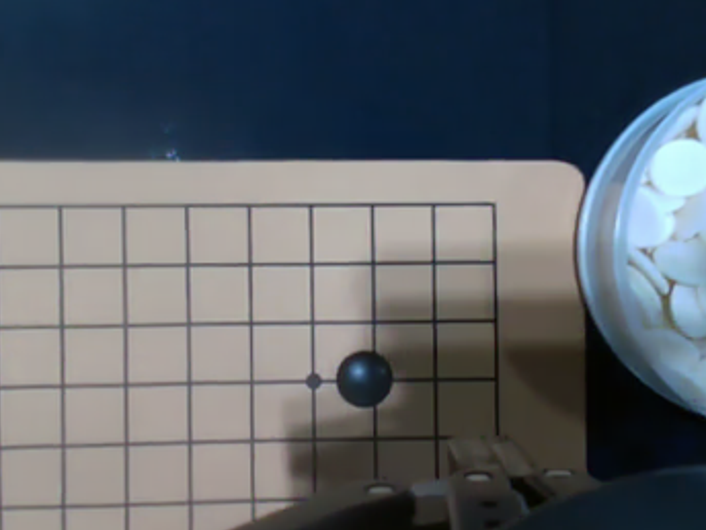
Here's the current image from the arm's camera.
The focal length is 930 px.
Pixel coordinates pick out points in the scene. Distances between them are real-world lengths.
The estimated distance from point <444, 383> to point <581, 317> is 0.059 meters.
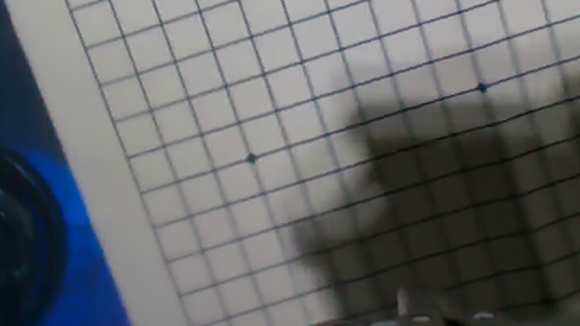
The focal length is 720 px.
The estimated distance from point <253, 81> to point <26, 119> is 0.137 meters.
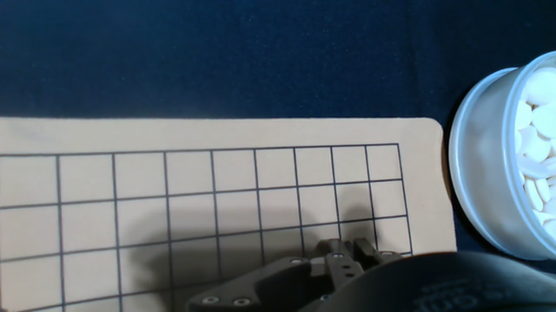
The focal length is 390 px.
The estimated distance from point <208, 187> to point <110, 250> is 0.054 meters.
